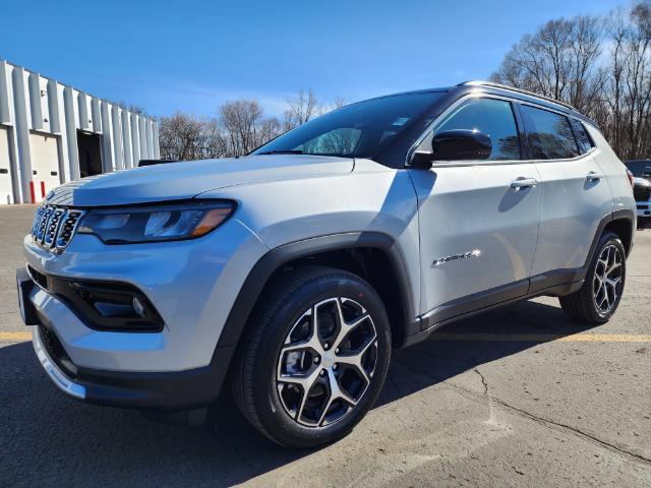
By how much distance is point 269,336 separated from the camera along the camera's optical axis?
1960 mm

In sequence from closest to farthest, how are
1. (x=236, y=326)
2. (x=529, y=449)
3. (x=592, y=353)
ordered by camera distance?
(x=236, y=326) < (x=529, y=449) < (x=592, y=353)

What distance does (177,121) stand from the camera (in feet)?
193

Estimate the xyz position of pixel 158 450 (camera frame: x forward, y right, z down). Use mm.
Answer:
(2262, -778, 963)

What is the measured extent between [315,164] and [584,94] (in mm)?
50036

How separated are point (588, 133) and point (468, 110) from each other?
1757 millimetres

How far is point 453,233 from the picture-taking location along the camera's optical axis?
2637mm

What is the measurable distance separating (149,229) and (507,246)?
2.11 metres

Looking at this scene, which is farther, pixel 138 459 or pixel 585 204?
pixel 585 204

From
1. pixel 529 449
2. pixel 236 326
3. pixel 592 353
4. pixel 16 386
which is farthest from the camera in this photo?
pixel 592 353

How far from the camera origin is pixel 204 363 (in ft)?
6.13

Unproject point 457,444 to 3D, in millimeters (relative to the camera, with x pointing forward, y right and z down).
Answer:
(2309, 625, 954)

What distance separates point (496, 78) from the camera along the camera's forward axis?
44.8 m

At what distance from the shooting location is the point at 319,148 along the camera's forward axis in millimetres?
3057

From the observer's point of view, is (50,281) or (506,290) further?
(506,290)

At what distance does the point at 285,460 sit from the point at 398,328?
0.87 m

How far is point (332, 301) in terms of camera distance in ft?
7.16

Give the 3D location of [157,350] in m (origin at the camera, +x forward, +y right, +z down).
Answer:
(1.79, -0.62, 0.39)

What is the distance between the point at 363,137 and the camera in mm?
2904

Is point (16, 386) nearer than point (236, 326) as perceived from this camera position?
No

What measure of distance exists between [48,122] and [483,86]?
85.2 ft

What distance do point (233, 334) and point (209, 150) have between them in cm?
5962

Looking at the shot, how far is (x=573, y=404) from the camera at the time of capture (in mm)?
2723
